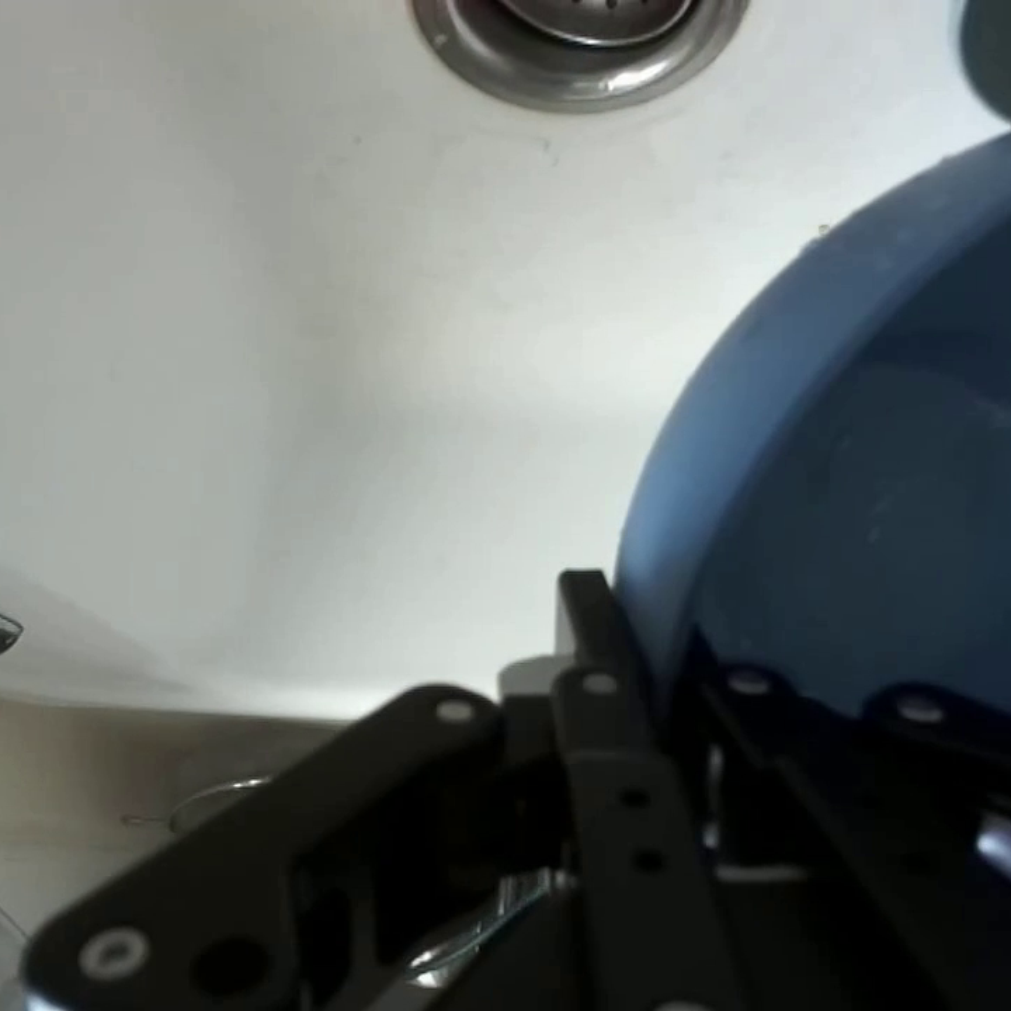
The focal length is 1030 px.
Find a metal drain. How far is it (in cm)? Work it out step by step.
Position in the image: (559, 54)
Edges: (440, 56), (715, 56)
Size in the image = 715 - 440 = 275 px
Physical size ~ 10.4 cm
Distance = focal length * physical size / size in the image = 1030 * 10.4 / 275 = 39.0 cm
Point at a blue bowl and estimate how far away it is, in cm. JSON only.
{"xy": [978, 496], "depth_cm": 18.9}
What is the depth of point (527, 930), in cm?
8.9
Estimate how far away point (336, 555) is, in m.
0.58
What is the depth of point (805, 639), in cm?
19.0
